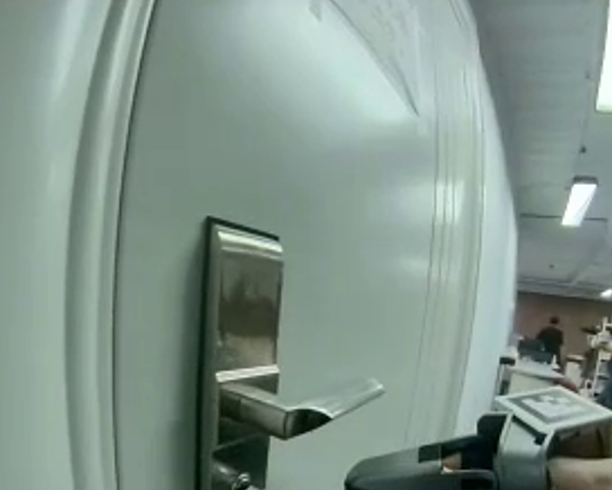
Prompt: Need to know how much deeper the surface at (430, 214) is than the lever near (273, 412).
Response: Approximately 44.9 centimeters.

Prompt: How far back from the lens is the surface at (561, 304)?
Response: Approximately 390.0 centimeters.

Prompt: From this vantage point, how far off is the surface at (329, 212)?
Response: Approximately 35.3 centimeters.

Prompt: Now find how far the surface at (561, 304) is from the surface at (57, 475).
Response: Approximately 511.3 centimeters.

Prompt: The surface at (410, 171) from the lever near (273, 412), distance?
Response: Approximately 46.3 centimeters.

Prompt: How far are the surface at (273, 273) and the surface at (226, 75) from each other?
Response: Approximately 14.9 centimeters.

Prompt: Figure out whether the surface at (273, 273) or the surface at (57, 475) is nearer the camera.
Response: The surface at (57, 475).

